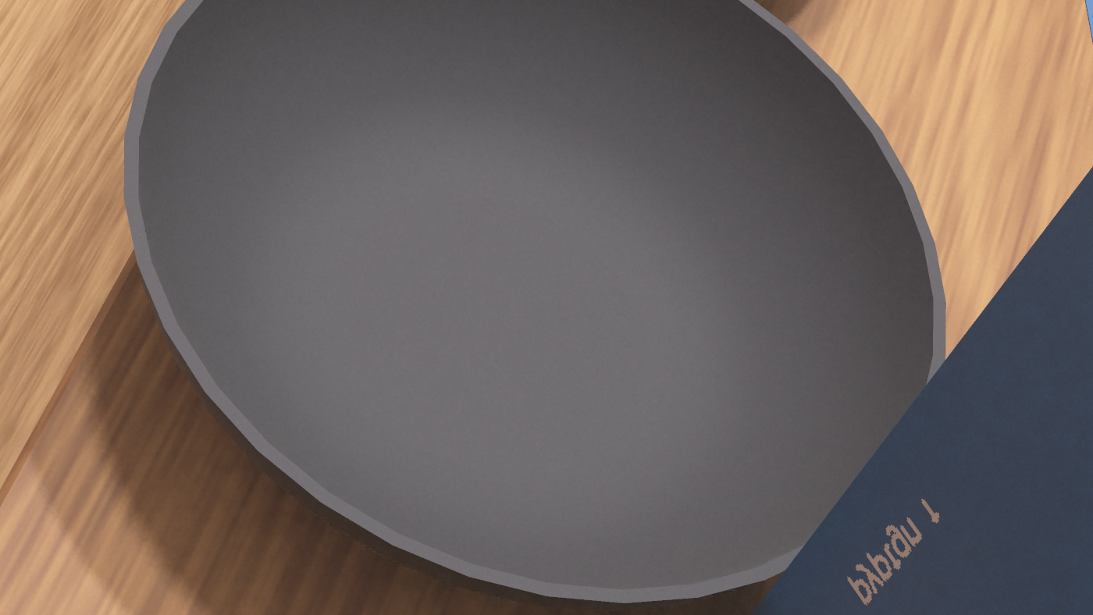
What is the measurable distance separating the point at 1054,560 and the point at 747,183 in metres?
0.19

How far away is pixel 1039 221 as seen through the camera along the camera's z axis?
0.72m

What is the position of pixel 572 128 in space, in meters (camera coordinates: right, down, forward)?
(0.006, -0.042, 0.677)

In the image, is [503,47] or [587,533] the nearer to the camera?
[587,533]

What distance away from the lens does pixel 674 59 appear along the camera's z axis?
0.68 metres

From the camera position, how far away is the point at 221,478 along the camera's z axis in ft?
1.99

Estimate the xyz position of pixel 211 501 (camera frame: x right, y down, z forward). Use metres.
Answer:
(-0.070, 0.040, 0.602)

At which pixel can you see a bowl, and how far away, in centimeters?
[534,279], 65.7 centimeters

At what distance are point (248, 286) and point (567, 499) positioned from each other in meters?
0.08

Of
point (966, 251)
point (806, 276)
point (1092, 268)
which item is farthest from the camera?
point (966, 251)

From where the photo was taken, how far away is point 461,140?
67.1 cm

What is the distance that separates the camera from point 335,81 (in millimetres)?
656

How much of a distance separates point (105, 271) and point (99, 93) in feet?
0.36

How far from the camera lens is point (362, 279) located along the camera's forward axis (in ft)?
2.10

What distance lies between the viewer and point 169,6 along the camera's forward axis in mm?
1534

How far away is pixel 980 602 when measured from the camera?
523 millimetres

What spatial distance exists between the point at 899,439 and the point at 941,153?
8.29 inches
